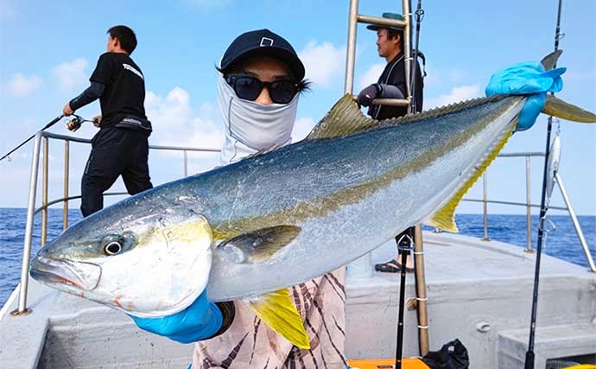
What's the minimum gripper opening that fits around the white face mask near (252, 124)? 5.8 inches
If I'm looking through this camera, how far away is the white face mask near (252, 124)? 42.5 inches
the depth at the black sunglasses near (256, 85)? 42.4 inches
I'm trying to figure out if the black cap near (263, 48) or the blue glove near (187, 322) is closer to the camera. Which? The blue glove
